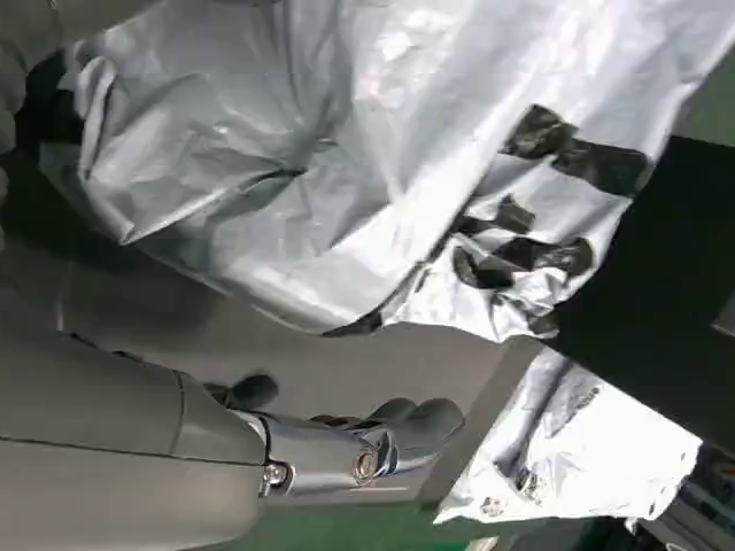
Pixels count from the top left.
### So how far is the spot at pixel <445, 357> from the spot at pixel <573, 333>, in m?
0.081 meters

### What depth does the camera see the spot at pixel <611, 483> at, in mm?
461 millimeters

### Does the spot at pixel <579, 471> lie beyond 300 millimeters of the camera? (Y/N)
Y

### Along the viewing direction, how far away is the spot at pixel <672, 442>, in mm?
471 millimeters

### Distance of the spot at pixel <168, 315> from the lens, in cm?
17.6 centimeters

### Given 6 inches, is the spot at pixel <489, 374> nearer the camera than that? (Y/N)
N

